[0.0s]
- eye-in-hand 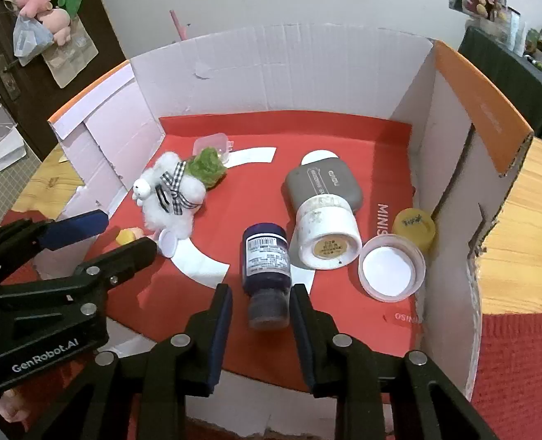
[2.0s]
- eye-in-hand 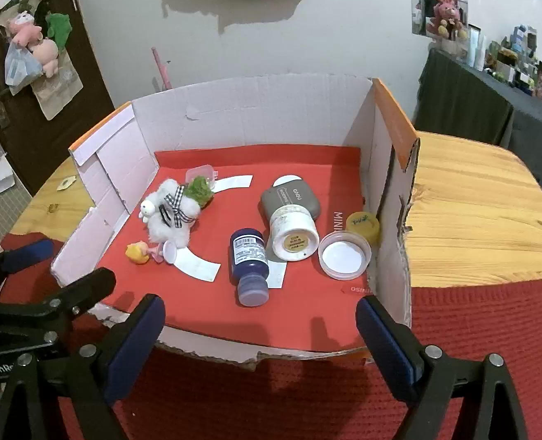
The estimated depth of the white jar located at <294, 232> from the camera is 183 mm.
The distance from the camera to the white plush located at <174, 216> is 214 mm.
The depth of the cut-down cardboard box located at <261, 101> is 242 mm.
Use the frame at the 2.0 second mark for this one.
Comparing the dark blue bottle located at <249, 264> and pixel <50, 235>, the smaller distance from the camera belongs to the dark blue bottle located at <249, 264>.
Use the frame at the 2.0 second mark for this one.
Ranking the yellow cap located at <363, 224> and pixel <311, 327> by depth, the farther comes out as the yellow cap located at <363, 224>.
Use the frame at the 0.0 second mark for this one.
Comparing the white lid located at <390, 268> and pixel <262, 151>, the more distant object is pixel <262, 151>.
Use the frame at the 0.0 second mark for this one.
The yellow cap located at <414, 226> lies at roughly 144 mm from the camera.
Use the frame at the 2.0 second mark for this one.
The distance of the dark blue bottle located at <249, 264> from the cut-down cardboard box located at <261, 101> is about 167 mm.
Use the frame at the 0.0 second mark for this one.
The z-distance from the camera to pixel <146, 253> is 139 mm.
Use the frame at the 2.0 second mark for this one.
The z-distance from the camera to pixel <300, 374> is 145 mm.
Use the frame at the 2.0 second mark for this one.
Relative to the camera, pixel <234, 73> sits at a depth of 1130 mm.
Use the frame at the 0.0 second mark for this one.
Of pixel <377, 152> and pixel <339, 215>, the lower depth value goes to pixel <339, 215>.
